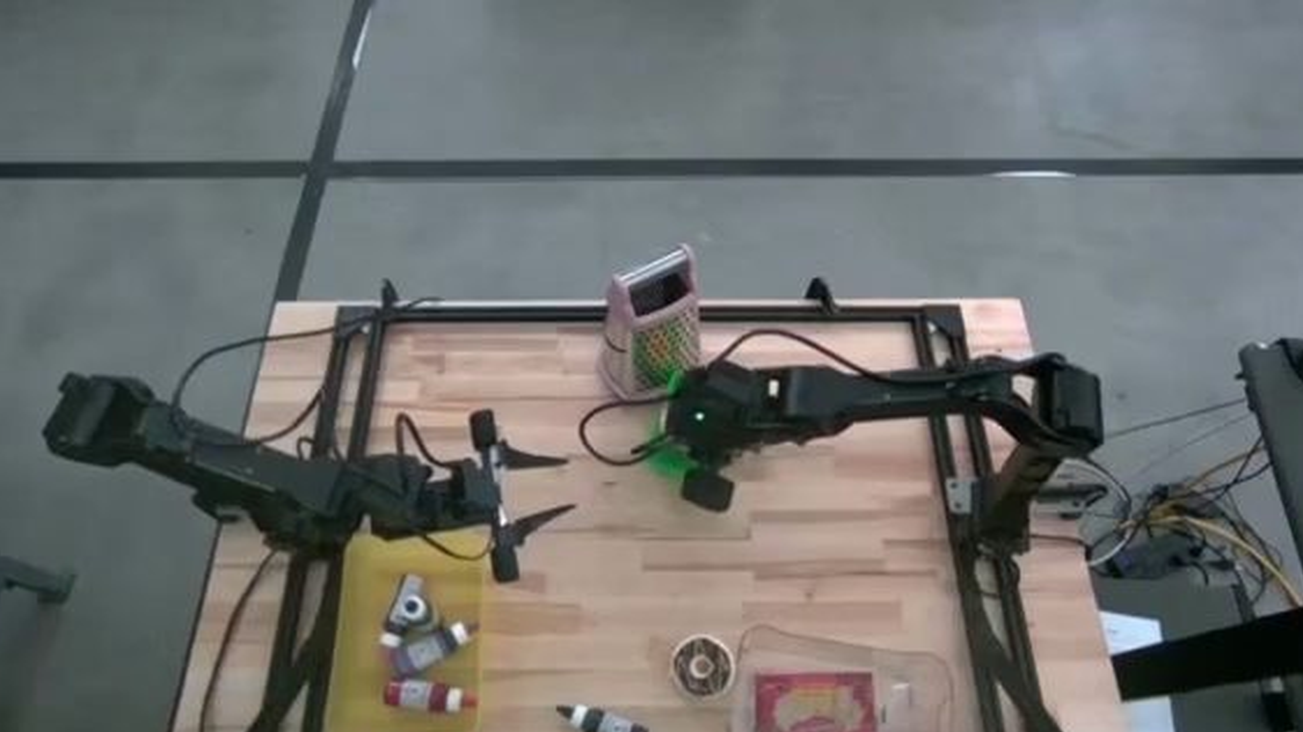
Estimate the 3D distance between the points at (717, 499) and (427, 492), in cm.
34.3
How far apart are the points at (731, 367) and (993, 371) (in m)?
0.34
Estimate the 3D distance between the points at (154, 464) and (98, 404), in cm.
8.4
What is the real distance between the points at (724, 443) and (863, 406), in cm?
19.5
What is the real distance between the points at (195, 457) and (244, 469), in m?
0.04
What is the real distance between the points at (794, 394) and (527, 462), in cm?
29.5
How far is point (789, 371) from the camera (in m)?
0.78
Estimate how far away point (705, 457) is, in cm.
91.9
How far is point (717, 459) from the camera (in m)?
0.92
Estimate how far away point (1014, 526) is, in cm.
88.6
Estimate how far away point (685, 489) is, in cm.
89.7
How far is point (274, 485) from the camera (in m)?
0.74
